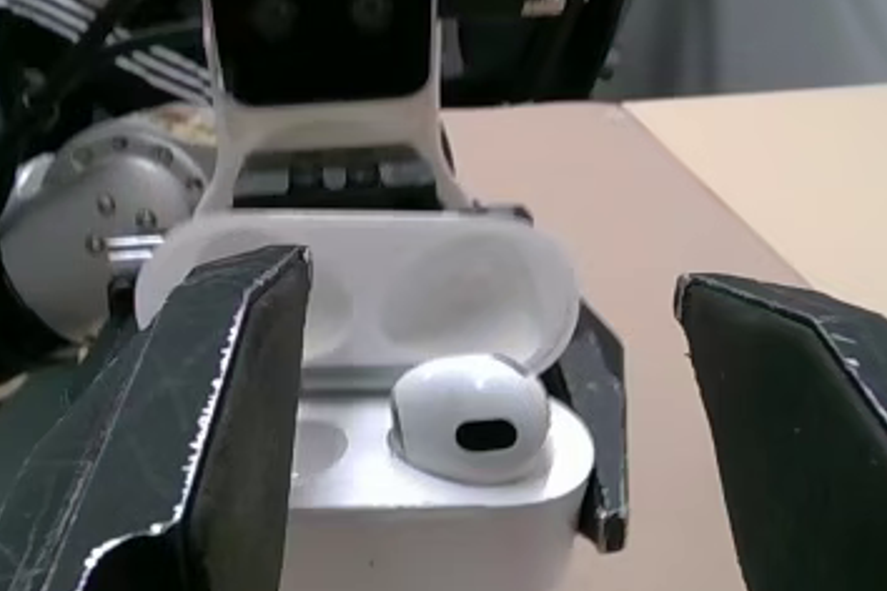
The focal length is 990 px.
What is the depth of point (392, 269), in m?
0.139
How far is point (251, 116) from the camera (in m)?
0.183
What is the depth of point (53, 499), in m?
0.062
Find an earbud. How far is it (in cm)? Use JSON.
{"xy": [469, 414], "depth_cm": 12.4}
